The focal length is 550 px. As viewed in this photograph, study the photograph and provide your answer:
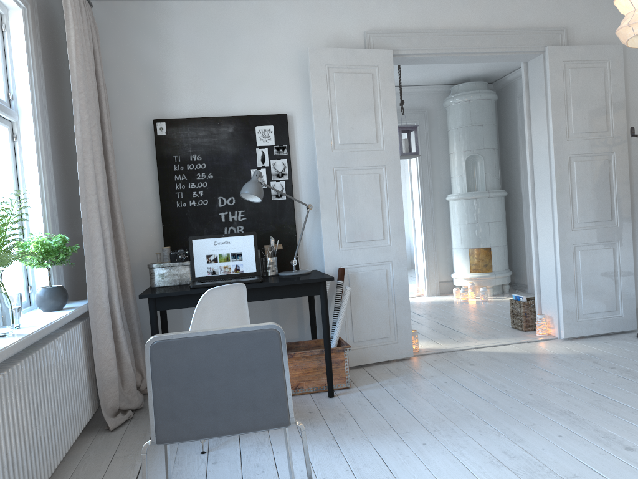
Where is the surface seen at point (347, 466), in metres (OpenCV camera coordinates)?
(0.13, 0.97, 2.47)

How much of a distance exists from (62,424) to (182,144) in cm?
206

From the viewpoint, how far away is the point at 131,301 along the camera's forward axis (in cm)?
362

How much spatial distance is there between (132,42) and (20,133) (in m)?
1.28

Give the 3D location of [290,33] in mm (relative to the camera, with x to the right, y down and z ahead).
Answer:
(-209, -1595, 4077)

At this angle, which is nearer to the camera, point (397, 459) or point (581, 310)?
point (397, 459)

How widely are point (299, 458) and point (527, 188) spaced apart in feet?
17.7

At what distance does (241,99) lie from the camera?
403cm

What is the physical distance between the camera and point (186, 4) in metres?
3.94

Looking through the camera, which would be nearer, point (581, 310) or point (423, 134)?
point (581, 310)

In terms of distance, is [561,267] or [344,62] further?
[561,267]

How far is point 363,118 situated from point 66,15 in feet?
6.67

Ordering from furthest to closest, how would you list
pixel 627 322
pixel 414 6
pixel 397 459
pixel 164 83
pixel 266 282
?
pixel 627 322, pixel 414 6, pixel 164 83, pixel 266 282, pixel 397 459

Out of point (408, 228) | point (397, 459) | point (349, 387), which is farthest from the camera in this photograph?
point (408, 228)

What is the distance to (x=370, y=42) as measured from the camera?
4.15 m

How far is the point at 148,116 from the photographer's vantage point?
392 cm

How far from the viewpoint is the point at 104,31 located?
3852mm

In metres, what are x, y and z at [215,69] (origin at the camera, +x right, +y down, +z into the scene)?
(-0.74, -1.30, 3.99)

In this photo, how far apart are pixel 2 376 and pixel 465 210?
5.99m

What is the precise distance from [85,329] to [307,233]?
66.9 inches

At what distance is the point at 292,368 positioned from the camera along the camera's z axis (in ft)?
11.6

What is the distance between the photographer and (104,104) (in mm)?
3579

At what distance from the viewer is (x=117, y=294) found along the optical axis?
3.26 metres
